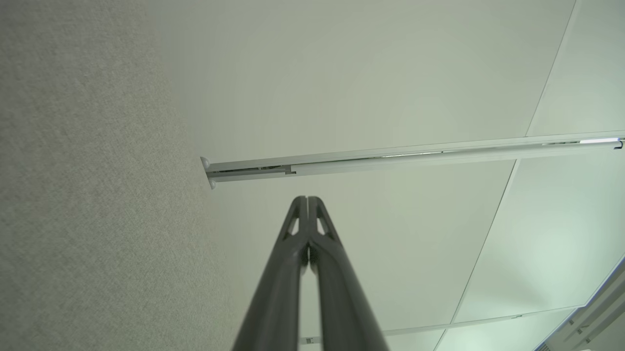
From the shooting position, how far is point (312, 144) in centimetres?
72.1

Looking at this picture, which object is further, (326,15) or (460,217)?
(460,217)

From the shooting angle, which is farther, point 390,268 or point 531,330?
point 531,330

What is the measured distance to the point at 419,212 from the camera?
845mm

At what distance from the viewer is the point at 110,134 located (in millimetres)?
190

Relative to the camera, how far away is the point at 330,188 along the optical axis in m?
0.790

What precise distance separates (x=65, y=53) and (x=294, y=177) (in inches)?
24.57

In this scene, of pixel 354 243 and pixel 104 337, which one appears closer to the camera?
pixel 104 337

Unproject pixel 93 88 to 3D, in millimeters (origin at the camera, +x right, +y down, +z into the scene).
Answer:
(-170, -77, 178)

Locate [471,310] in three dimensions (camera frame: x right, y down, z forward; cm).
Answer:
(77.7, 60.5, 114.1)

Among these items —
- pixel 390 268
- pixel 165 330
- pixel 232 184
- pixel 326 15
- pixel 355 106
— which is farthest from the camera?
pixel 390 268

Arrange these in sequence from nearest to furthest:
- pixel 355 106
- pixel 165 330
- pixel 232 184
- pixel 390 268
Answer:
pixel 165 330
pixel 355 106
pixel 232 184
pixel 390 268

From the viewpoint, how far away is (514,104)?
27.16 inches

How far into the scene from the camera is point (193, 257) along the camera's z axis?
30.1cm

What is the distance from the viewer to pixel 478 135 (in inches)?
29.03

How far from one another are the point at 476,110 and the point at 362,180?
15.46 inches

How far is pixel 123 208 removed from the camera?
0.193 metres

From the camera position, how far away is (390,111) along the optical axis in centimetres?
68.5

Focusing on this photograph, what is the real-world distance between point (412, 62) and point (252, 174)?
55.6 cm

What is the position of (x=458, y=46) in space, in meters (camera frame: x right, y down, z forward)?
(0.379, -0.367, 0.605)

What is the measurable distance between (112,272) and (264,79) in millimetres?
565

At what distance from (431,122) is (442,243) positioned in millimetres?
486

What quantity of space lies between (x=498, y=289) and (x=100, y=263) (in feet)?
4.659
